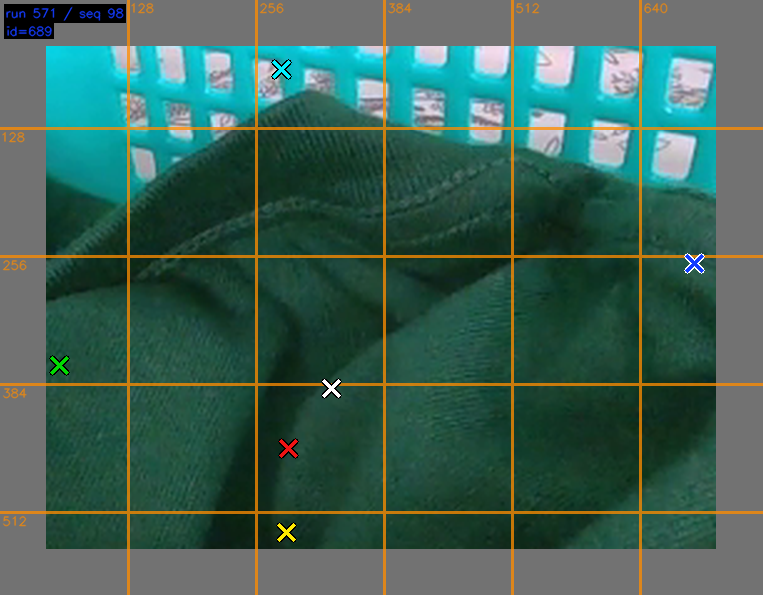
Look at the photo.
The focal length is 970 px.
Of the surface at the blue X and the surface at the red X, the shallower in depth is the surface at the blue X.
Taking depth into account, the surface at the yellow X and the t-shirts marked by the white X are 20 mm apart.
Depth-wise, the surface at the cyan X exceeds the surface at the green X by 55 mm.
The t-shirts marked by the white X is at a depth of 135 mm.
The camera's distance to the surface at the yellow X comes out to 127 mm.
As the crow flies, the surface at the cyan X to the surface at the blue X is 97 mm.
